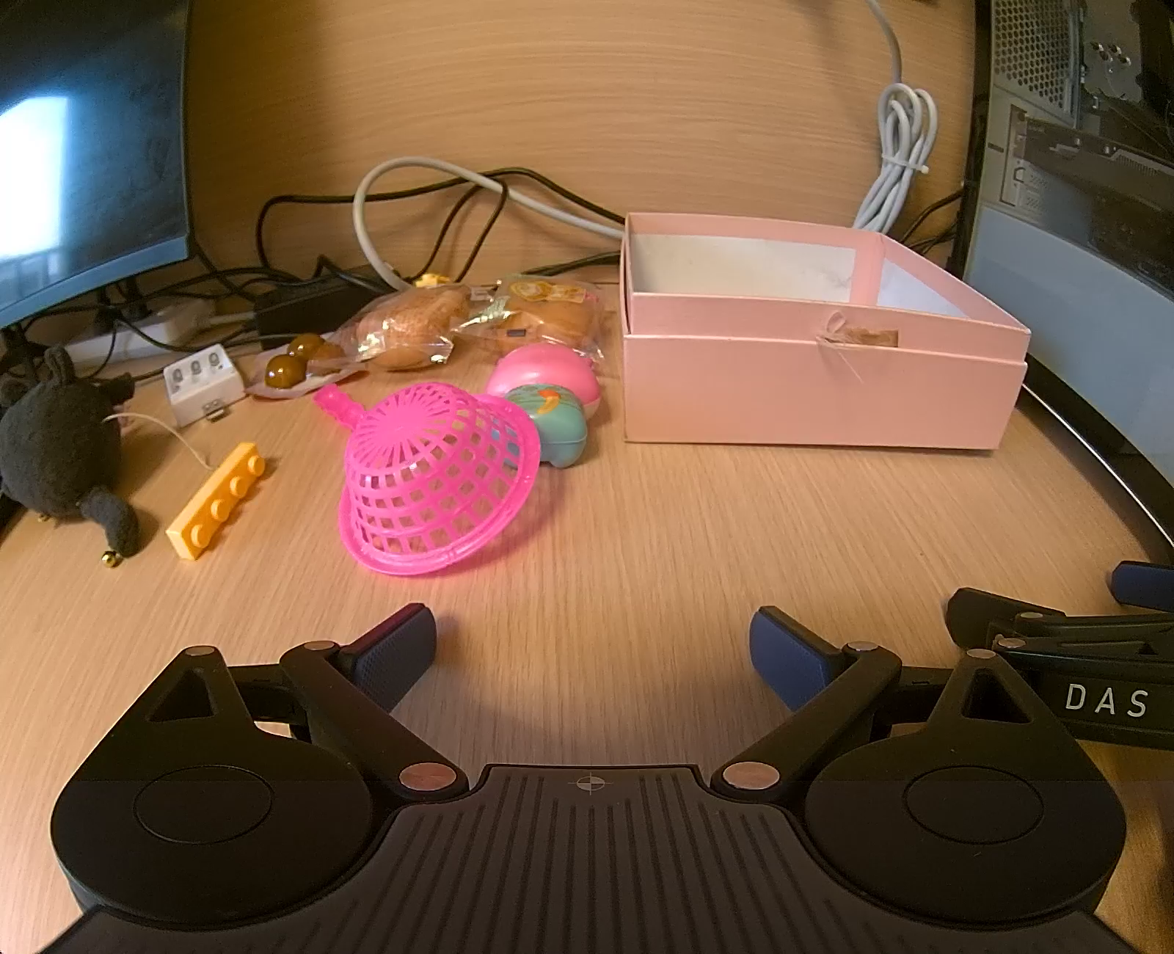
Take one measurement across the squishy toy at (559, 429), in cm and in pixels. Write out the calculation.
True size ≈ 3.5 cm
Opposite edges: (533, 384), (577, 460)
Size in pixels = √((577 - 533)² + (460 - 384)²) = 88 px
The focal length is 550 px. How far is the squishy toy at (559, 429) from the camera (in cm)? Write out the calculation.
Distance from the camera = focal length × true size / size in pixels = 550 × 3.5 / 88 = 21.9 cm
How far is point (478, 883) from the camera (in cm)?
4.3
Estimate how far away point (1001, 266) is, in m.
0.28
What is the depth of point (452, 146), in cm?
34.5
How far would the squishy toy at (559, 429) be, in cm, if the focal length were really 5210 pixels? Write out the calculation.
Distance from the camera = focal length × true size / size in pixels = 5210 × 3.5 / 88 = 207.2 cm
